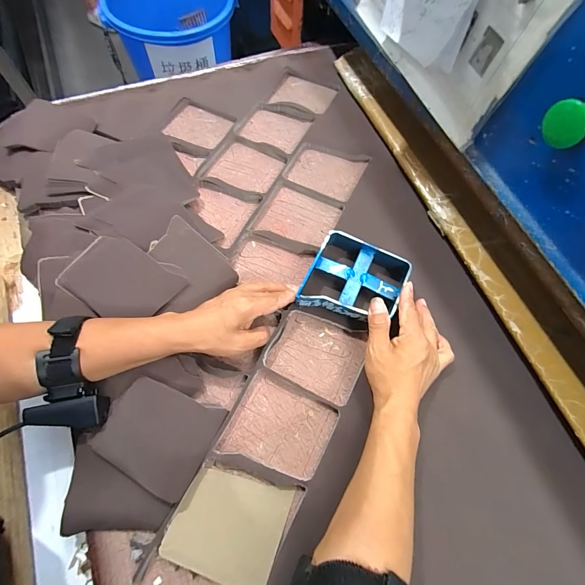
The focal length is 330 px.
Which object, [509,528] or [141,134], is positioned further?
[141,134]

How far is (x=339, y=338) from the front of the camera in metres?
0.42

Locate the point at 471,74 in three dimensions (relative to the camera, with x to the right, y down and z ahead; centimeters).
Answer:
(20.2, -24.6, 36.8)

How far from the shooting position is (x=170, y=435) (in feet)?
1.14

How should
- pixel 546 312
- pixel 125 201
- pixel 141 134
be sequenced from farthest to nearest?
pixel 141 134
pixel 125 201
pixel 546 312

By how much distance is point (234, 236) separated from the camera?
479 mm

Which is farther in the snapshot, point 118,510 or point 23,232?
point 23,232

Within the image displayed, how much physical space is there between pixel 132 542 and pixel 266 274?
0.33 m

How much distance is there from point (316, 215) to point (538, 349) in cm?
33.2

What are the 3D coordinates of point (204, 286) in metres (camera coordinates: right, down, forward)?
(-0.112, -0.008, 0.417)

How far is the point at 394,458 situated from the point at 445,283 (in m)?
0.26

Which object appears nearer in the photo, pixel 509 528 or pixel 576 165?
pixel 576 165

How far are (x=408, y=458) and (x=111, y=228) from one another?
437mm

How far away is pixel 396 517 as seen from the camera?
0.26 m

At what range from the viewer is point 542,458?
0.36 m

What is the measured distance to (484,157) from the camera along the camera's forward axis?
38.7 centimetres

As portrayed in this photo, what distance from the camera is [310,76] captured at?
613 millimetres

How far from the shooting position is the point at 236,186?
0.51 m

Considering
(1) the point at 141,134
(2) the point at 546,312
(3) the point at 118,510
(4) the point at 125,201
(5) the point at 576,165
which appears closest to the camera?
(5) the point at 576,165

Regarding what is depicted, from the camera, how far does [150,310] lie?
1.302ft

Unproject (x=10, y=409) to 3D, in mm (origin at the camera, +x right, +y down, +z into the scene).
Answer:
(-341, 142, 396)

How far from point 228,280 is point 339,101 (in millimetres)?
393

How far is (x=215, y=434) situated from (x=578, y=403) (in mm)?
404
